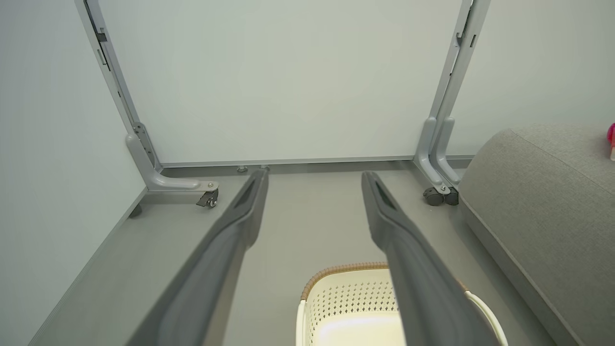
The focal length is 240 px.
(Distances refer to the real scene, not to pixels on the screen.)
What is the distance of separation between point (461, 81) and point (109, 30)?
1034 mm

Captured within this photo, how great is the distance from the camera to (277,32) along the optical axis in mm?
631

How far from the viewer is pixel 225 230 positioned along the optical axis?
0.075m

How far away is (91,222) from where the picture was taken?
1.686 feet

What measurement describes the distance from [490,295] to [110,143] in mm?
998

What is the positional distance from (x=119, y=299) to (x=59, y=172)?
0.318m

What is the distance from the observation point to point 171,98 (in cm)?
70.4

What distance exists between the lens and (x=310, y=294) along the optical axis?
0.407 metres

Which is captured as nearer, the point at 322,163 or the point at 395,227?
the point at 395,227

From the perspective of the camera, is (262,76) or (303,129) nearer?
(262,76)

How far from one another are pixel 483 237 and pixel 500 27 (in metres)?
0.606

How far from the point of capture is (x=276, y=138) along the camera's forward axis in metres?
0.810

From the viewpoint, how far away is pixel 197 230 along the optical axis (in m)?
0.696

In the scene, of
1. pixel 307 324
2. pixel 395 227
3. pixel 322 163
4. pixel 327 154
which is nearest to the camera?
pixel 395 227

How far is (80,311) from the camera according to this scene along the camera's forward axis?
19.74 inches

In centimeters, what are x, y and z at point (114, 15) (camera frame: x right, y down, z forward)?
(-49.6, -38.3, 57.1)

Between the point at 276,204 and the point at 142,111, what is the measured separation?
0.514m

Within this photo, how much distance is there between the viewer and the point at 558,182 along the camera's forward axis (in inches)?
16.41

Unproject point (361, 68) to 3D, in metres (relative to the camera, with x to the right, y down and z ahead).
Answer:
(0.158, -0.289, 0.704)

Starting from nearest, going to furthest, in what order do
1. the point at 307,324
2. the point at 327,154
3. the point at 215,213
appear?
the point at 307,324, the point at 215,213, the point at 327,154

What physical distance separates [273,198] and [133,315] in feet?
1.537

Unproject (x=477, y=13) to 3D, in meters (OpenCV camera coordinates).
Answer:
(0.476, -0.429, 0.640)

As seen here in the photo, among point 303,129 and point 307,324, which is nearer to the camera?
point 307,324
